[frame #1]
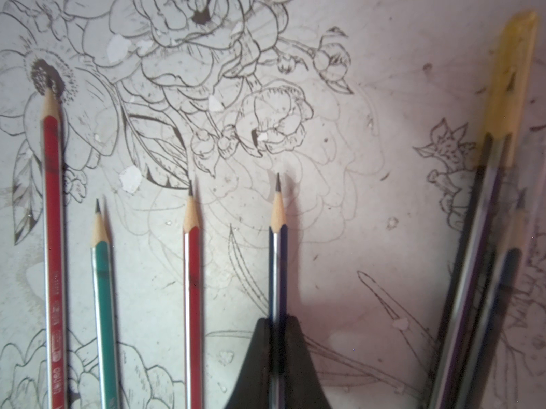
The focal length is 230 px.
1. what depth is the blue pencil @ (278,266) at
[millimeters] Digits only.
94
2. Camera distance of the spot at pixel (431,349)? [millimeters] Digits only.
88
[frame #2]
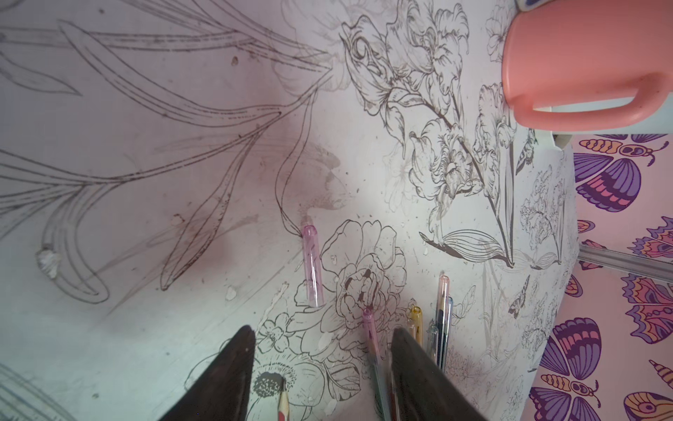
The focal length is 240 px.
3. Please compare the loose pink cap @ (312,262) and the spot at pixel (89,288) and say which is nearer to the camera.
spot at pixel (89,288)
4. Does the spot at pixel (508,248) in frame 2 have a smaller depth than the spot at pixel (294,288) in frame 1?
No.
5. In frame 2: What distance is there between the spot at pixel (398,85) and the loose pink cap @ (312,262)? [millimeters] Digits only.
130
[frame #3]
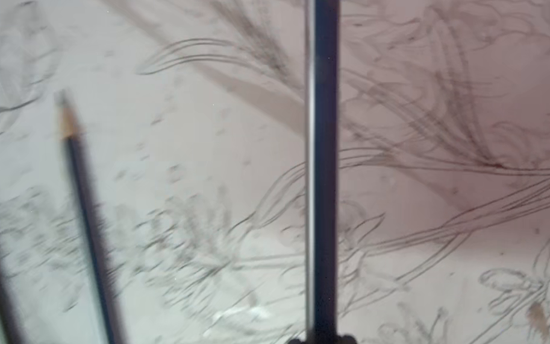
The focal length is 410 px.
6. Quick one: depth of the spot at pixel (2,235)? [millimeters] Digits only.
192
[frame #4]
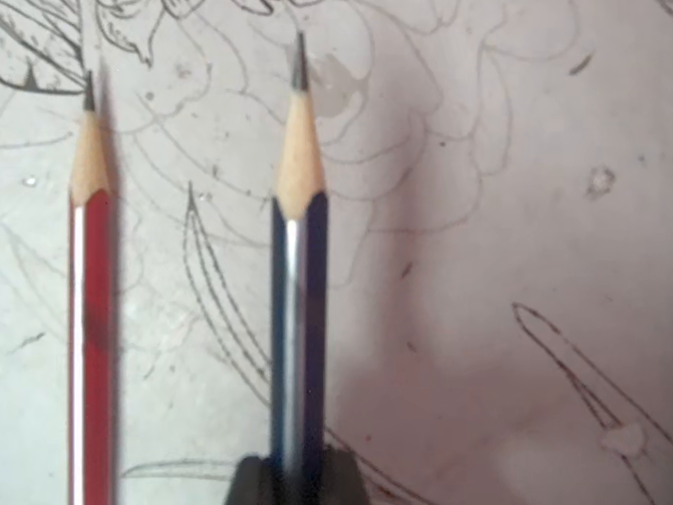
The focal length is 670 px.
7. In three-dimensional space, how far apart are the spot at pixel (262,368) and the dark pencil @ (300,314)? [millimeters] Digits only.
28
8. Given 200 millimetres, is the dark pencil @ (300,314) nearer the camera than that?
Yes.
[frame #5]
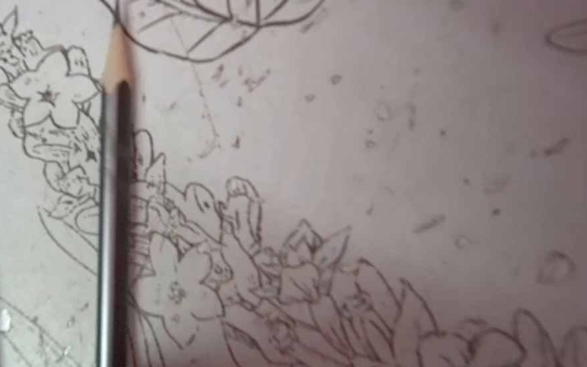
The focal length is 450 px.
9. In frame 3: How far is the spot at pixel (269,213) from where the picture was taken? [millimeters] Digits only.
168
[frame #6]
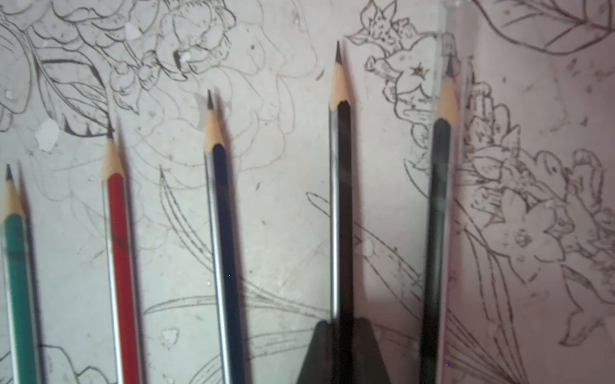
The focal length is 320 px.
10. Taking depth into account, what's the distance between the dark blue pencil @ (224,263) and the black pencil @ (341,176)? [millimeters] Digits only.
47
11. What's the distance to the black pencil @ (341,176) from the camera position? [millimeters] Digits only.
99
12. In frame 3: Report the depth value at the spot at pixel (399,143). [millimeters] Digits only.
156
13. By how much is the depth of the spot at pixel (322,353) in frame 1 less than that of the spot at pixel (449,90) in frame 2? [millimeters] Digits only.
108
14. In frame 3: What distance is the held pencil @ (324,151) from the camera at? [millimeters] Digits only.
88
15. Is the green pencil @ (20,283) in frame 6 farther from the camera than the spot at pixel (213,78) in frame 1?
Yes.
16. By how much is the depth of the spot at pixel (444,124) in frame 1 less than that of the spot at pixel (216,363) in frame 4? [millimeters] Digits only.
36
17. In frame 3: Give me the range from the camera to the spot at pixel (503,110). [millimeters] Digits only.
147
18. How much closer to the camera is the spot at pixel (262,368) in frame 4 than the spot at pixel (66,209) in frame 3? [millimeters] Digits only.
67
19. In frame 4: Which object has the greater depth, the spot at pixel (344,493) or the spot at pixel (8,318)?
spot at pixel (8,318)
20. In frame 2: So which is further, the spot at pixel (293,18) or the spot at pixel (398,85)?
spot at pixel (398,85)
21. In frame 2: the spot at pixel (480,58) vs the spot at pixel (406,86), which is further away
spot at pixel (480,58)
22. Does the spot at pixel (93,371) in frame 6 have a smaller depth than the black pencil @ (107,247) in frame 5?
No.
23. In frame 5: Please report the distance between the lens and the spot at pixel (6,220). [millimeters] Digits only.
96
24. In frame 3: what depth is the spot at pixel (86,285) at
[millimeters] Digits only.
186
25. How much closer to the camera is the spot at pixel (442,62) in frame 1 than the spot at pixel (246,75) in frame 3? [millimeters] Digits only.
83
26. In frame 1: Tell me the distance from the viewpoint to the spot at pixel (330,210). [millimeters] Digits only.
93
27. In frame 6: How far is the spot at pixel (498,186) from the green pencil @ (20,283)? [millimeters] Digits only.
173
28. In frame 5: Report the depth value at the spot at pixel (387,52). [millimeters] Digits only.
107
